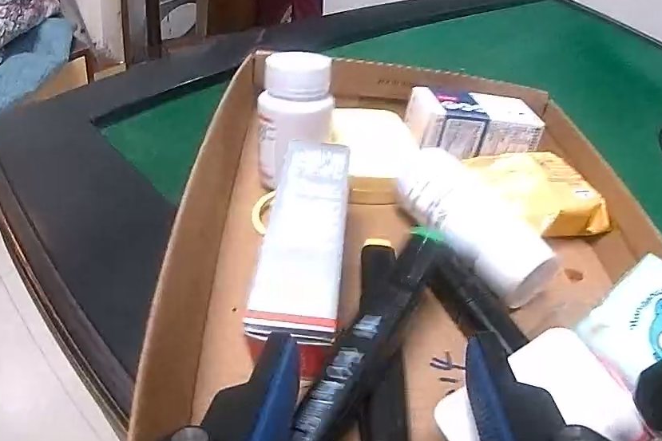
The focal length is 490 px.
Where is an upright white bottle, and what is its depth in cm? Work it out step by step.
Position in the image: (296, 114)
Edges: (258, 120), (331, 120)
Apparent span = 331 - 258 = 73 px
Physical span ≈ 3.3 cm
Distance = focal length × physical span / apparent span = 490 × 3.3 / 73 = 22.2 cm
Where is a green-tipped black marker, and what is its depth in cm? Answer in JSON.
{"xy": [368, 342], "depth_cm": 14.5}
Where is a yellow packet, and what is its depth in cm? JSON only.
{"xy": [551, 189], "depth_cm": 23.4}
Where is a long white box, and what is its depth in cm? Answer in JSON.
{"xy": [299, 251], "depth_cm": 16.1}
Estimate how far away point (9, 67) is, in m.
1.057
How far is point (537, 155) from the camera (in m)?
0.255
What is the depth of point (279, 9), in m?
1.131
